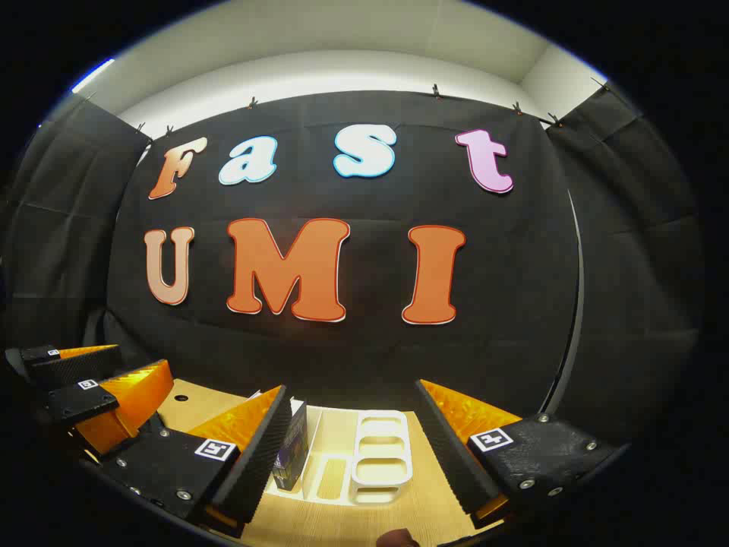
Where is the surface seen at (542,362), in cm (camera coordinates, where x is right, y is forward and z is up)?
(64.0, 63.8, -34.0)

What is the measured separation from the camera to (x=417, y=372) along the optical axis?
0.659 meters

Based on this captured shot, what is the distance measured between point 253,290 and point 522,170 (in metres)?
0.991

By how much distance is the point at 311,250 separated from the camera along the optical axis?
63.5 centimetres

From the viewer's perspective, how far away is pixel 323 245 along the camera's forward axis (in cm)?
63.4

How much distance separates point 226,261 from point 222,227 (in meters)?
0.125

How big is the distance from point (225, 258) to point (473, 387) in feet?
2.973

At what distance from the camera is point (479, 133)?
2.164ft

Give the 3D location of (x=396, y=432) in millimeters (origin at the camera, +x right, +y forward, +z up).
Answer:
(72, 379, -348)

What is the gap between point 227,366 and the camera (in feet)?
2.206

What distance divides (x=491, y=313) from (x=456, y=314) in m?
0.119

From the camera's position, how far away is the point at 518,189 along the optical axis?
0.649 metres

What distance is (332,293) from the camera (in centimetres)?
64.1

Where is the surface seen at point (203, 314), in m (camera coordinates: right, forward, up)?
(-0.519, 0.657, -0.147)

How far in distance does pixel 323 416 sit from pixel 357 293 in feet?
1.186

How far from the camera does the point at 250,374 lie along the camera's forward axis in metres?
0.677

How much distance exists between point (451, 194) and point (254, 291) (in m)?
0.651

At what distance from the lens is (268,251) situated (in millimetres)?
639
